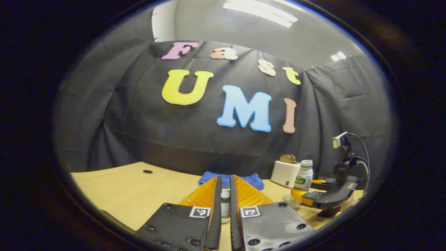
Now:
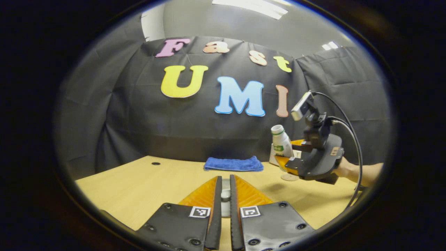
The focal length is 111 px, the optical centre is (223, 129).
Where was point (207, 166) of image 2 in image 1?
[203, 181]
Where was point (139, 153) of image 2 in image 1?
[132, 157]
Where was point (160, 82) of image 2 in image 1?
[161, 86]
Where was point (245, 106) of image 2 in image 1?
[250, 119]
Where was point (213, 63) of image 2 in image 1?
[219, 70]
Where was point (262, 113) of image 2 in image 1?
[268, 129]
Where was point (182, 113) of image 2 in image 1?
[181, 121]
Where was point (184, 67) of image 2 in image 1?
[188, 71]
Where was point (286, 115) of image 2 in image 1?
[292, 131]
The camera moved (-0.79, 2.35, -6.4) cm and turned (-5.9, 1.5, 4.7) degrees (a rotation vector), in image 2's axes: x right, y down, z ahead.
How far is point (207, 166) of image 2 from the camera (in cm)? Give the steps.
Match in image 1: (203, 181)
Lens distortion: too large to triangulate
Estimated depth ≈ 59.3 cm
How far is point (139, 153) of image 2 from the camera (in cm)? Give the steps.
Match in image 1: (132, 157)
Lens distortion: too large to triangulate
Estimated depth ≈ 64.8 cm
